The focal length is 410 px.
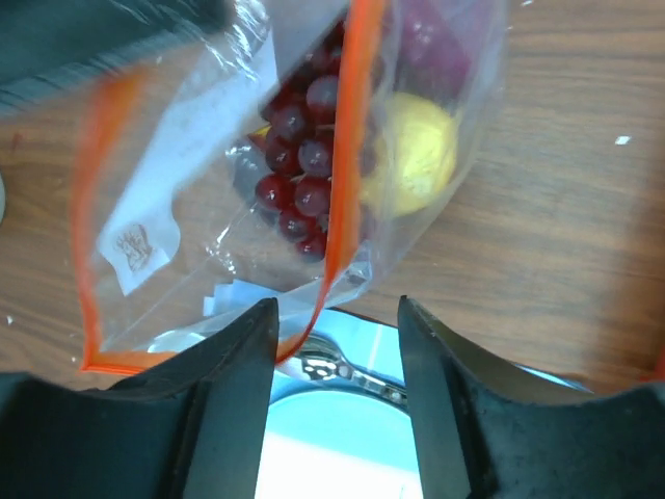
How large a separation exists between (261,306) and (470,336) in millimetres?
228

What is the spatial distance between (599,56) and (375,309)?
23.2 cm

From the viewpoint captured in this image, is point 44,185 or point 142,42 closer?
point 142,42

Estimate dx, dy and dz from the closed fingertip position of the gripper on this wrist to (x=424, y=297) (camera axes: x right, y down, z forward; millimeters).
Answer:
(67, 15, 170)

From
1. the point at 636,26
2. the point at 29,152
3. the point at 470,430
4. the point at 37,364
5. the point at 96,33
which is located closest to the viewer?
the point at 470,430

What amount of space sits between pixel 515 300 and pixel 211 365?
0.268 m

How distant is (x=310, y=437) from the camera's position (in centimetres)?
35.7

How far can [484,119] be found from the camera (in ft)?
0.938

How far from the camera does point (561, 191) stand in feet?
0.923

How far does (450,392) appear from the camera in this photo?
0.077 meters

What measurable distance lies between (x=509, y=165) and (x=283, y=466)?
31.7 cm

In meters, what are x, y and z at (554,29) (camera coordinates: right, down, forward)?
(0.140, -0.149, 0.265)

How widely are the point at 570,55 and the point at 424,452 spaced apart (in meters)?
0.277

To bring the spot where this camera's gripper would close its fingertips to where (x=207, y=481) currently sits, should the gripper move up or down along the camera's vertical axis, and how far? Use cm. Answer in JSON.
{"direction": "down", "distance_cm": 2.3}

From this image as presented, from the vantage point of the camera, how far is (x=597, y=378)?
296mm

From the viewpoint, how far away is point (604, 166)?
0.893 feet

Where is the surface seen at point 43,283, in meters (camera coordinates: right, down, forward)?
(-0.305, 0.028, 0.414)

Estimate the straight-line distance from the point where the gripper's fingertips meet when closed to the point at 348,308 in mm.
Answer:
187

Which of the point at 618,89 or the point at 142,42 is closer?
the point at 142,42

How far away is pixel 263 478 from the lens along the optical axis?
37.5cm

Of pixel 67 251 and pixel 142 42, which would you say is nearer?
pixel 142 42

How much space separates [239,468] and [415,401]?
0.049 m

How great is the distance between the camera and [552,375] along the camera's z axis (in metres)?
0.304

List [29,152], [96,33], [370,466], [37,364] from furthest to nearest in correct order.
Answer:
1. [37,364]
2. [29,152]
3. [370,466]
4. [96,33]

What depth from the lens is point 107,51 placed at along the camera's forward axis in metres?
0.109

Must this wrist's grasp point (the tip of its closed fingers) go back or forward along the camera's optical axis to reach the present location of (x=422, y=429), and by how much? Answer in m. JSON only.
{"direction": "back", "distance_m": 0.045}

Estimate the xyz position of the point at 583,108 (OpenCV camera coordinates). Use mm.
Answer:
(162, -98, 269)
